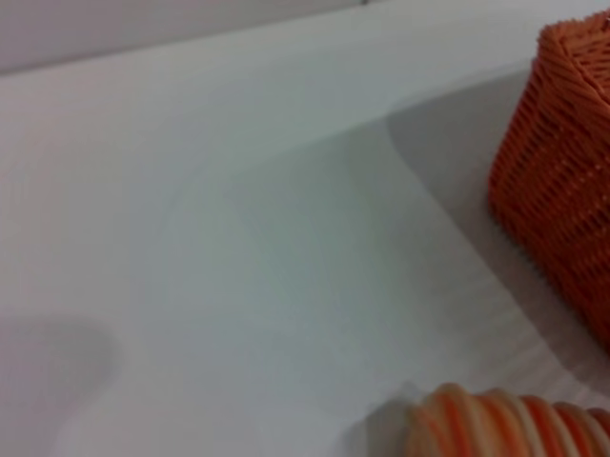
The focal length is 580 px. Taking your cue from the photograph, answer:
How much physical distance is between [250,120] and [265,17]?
10.3 centimetres

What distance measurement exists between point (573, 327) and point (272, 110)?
226 mm

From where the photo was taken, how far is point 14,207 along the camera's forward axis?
31.8 cm

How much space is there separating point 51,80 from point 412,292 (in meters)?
0.260

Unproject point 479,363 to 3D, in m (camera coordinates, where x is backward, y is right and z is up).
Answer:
(-0.312, 0.097, -0.071)

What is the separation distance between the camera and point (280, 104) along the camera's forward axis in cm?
38.7

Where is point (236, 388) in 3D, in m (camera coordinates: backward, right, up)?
(-0.282, -0.030, -0.077)

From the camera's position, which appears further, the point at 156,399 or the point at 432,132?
the point at 432,132

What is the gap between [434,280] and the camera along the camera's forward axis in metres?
0.336

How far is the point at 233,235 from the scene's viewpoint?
32.8 cm

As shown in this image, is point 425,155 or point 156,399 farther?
point 425,155

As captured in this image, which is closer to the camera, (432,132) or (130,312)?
(130,312)

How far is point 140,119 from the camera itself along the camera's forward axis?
0.361 metres

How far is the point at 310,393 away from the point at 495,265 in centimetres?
14.2

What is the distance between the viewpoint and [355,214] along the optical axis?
13.76 inches

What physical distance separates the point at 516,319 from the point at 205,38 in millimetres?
278

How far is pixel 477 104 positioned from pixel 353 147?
0.115 metres

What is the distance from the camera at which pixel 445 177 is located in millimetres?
382

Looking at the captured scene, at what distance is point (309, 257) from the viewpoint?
1.076ft

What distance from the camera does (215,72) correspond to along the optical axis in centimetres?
39.2

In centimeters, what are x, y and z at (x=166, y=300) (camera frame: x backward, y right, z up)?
(-30.1, -6.8, -3.6)
